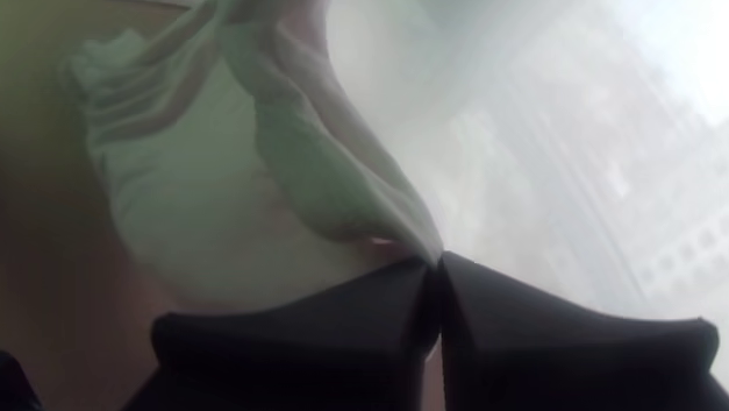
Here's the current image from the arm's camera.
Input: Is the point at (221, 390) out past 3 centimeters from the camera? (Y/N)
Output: Y
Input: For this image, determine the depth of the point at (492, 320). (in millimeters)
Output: ~50 millimeters
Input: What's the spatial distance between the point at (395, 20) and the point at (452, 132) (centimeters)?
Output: ~29.0 centimeters
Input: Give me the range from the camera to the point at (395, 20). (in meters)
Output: ~0.808 meters
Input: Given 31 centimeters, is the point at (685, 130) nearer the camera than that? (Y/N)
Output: N
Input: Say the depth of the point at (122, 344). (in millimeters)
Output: ~318 millimeters
